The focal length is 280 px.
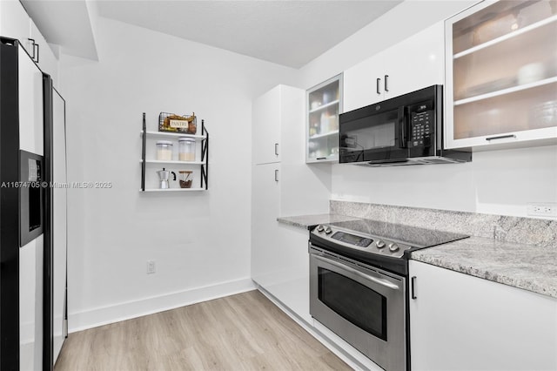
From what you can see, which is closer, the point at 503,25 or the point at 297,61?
the point at 503,25

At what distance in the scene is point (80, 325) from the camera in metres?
2.29

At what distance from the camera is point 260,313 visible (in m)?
2.52

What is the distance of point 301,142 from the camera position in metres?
2.71

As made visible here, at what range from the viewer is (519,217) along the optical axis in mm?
1541

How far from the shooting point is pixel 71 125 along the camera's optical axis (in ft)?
7.43

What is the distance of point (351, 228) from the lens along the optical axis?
79.4 inches

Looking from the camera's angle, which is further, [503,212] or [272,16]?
[272,16]

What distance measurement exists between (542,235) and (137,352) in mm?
2568

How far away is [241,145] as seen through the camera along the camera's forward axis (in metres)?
3.03

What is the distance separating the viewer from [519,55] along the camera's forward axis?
4.35ft

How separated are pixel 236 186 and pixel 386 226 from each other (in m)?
1.57

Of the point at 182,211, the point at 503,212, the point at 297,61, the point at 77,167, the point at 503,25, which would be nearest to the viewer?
the point at 503,25

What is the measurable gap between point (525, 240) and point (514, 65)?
90cm

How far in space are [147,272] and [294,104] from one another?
6.74ft

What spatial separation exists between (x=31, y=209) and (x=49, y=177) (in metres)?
0.23

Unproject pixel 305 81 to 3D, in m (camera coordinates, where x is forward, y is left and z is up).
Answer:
(3.31, -0.31, 1.21)

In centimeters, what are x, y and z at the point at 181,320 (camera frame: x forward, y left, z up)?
(243, 83, -115)

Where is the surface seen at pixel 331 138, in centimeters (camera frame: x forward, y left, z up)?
(254, -47, 42)

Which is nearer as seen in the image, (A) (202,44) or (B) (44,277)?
(B) (44,277)

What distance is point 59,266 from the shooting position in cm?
184

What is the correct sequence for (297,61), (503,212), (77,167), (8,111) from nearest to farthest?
(8,111), (503,212), (77,167), (297,61)

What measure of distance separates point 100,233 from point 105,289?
0.48m
